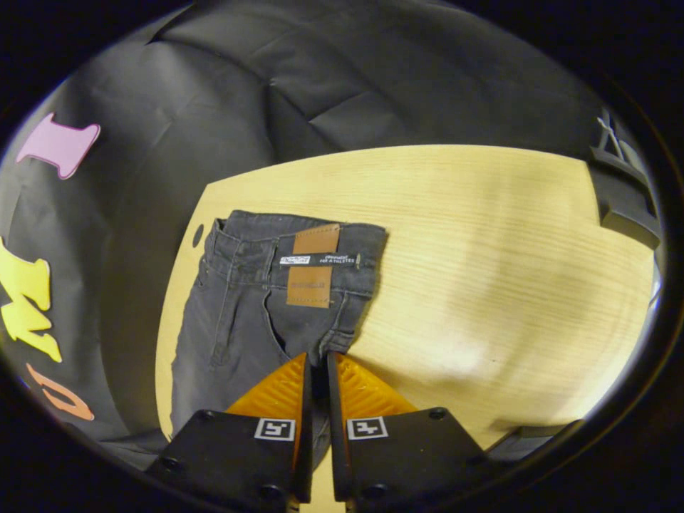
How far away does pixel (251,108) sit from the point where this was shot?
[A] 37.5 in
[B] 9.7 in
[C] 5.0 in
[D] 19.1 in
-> [D]
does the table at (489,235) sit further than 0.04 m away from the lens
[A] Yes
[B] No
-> [A]
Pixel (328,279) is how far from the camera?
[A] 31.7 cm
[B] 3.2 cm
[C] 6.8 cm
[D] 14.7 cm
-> [D]
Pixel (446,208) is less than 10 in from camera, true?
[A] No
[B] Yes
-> [B]
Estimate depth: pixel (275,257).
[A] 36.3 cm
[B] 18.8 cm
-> [B]
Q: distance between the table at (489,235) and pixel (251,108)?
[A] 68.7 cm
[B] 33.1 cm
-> [A]
